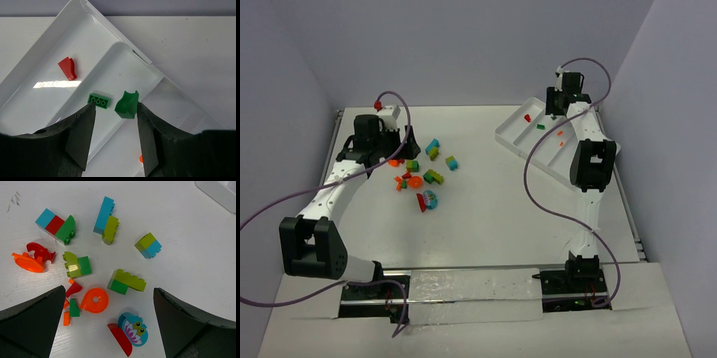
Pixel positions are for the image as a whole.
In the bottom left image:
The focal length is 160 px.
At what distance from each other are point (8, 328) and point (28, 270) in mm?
239

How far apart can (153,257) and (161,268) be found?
1.83 inches

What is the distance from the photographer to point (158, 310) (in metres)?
0.135

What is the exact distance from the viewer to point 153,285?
347 mm

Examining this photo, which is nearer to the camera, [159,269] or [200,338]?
[200,338]

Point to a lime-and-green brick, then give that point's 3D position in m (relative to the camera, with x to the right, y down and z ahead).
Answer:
(126, 281), at (0.015, 0.023, 0.300)

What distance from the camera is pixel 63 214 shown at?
30.8 cm

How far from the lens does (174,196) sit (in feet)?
1.226

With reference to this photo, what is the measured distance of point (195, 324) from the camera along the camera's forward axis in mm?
72

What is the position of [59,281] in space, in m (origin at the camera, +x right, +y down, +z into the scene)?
(-0.112, 0.022, 0.299)

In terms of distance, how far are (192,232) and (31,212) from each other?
350mm

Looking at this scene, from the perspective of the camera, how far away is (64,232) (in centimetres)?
27.7

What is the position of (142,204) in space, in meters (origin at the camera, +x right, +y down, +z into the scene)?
(0.054, -0.144, 0.352)

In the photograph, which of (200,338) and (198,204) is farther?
(198,204)

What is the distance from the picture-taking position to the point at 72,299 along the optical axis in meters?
0.290

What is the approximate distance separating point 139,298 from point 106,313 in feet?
0.252

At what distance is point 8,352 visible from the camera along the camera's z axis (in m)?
0.071

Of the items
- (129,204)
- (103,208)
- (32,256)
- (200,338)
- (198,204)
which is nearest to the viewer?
(200,338)
